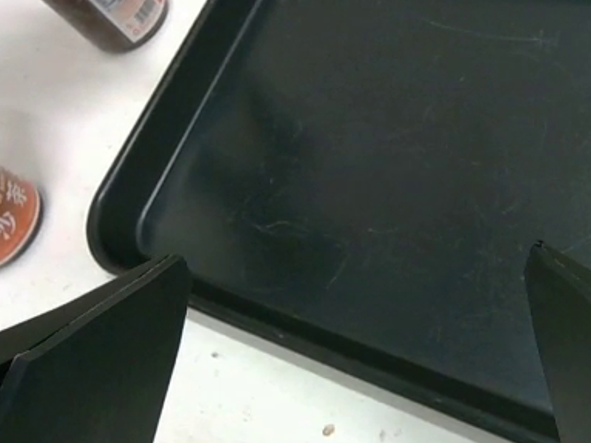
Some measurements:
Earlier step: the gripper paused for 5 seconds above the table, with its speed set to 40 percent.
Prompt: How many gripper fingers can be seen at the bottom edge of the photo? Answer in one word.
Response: Two

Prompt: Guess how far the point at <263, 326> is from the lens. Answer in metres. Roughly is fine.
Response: Roughly 0.27m.

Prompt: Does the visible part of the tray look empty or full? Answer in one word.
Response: Empty

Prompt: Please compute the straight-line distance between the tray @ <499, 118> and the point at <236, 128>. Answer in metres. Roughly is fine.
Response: Roughly 0.15m.

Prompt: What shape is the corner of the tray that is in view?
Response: The corner of the tray is rounded.

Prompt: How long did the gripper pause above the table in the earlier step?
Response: 5 seconds

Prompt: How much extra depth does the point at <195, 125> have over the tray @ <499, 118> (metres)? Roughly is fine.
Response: Roughly 0.08m.

